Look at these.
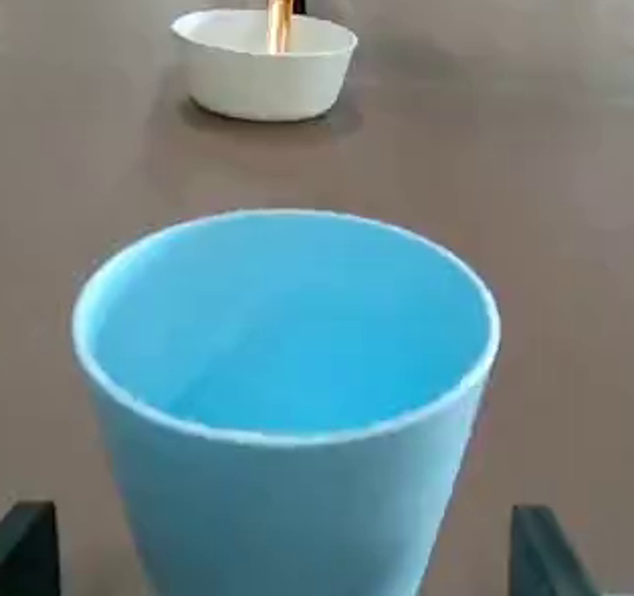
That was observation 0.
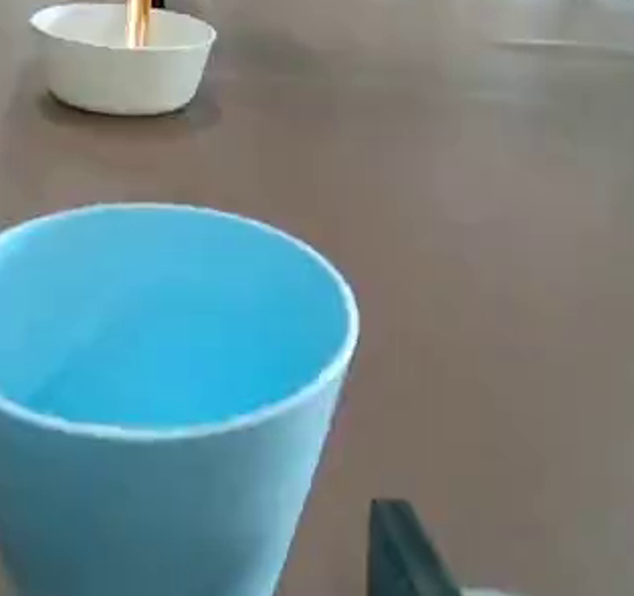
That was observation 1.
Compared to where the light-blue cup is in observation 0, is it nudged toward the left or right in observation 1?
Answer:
Left.
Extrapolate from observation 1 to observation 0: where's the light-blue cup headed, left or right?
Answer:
Right.
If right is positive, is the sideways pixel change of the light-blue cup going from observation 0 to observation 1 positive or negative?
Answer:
Negative.
